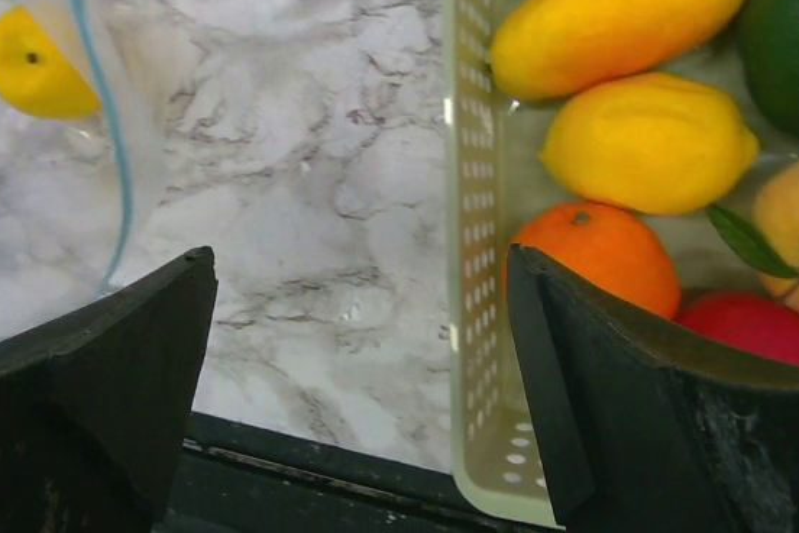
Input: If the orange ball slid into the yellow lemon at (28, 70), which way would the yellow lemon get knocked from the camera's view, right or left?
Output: Left.
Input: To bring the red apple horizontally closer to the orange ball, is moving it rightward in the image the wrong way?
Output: Yes.
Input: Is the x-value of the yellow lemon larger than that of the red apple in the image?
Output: No.
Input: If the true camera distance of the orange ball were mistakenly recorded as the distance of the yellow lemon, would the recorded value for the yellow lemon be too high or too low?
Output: Too low.
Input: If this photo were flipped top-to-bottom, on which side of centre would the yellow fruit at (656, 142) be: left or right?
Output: Right.
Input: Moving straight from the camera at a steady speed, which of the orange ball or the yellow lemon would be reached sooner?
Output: The orange ball.
